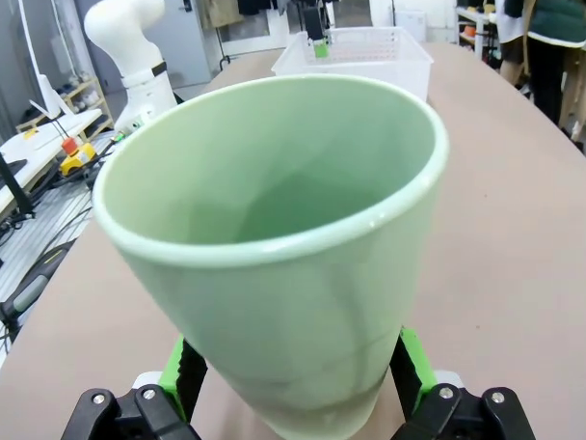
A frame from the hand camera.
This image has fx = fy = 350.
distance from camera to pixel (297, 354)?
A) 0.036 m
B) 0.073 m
B
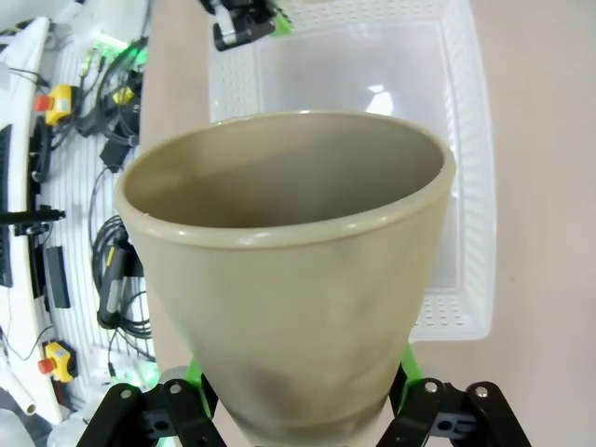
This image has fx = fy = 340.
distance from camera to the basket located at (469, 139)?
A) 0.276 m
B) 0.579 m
A
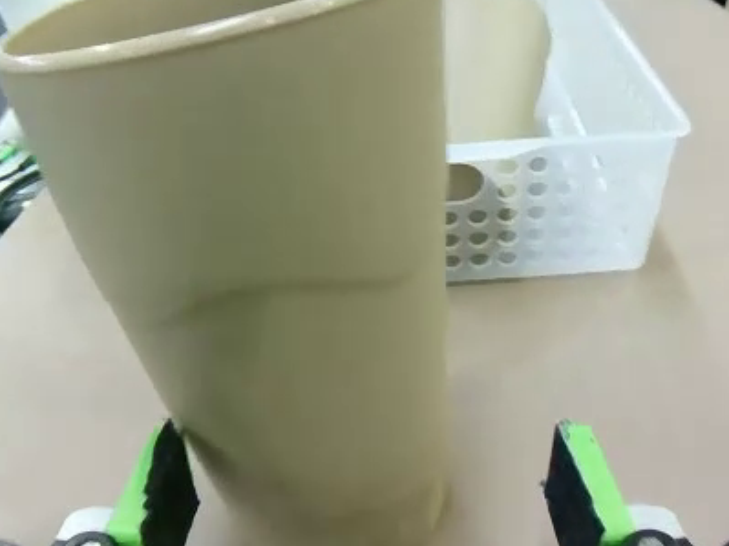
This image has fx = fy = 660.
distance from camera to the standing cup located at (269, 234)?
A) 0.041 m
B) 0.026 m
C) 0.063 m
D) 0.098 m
D
